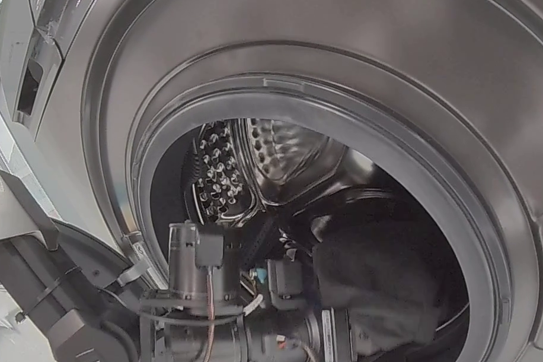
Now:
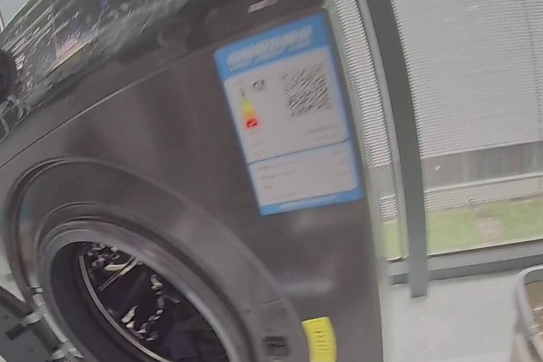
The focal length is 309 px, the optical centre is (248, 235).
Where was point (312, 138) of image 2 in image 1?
moved
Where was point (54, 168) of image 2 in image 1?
[145, 1]
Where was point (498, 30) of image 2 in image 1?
out of view
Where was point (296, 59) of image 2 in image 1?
out of view
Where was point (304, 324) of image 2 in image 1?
out of view
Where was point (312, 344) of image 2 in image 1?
out of view
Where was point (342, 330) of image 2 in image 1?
out of view
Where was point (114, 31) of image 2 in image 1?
out of view
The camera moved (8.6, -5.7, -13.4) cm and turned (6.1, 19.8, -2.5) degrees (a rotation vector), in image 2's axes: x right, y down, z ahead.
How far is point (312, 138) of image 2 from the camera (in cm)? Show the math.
Match in image 1: it moved, so can't triangulate
Depth ≈ 17.7 cm
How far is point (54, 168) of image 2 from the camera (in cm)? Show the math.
Match in image 1: (145, 1)
Lens distortion: too large to triangulate
Depth ≈ 26.5 cm
